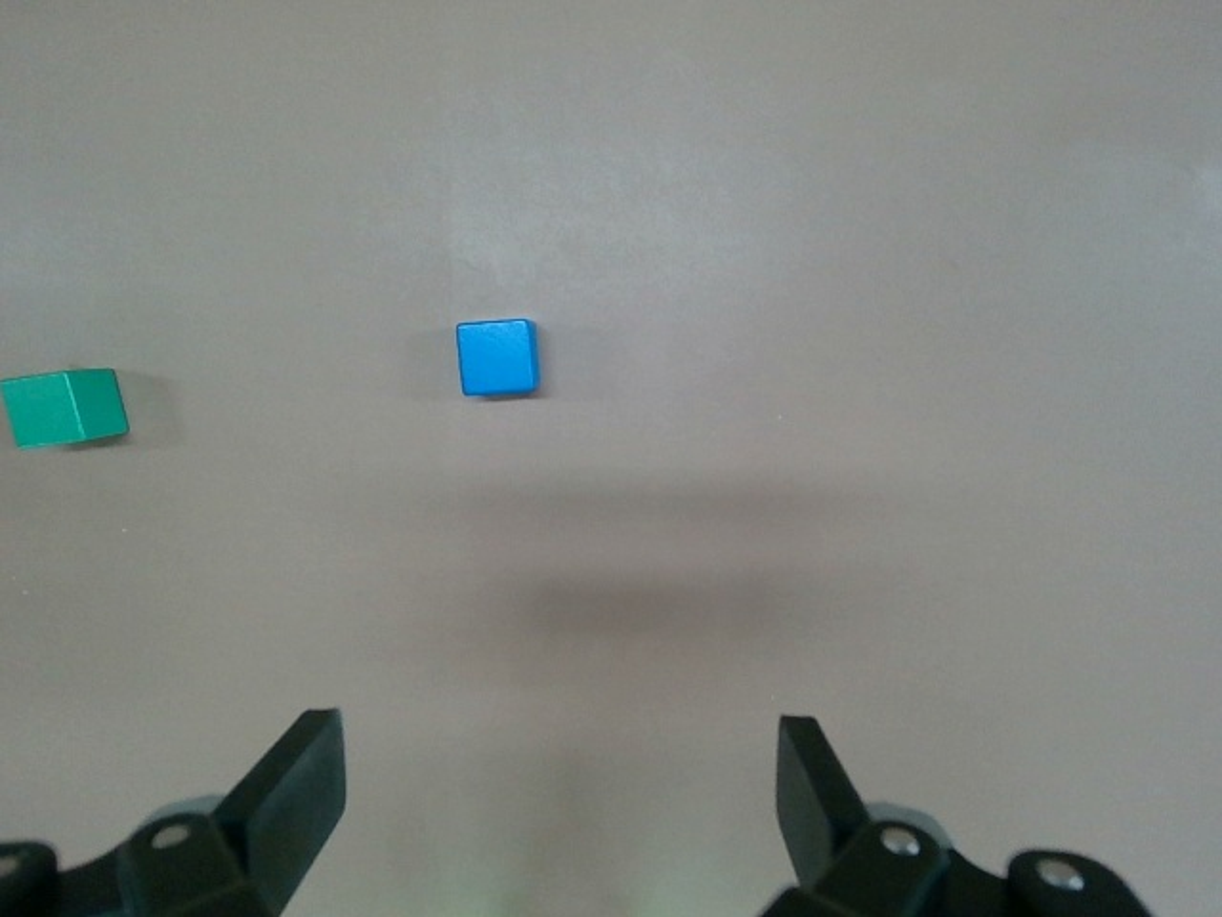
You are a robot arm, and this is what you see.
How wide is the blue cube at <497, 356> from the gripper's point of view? Somewhere near 5.6 cm.
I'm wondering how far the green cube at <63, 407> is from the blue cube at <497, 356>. roughly 30.7 cm
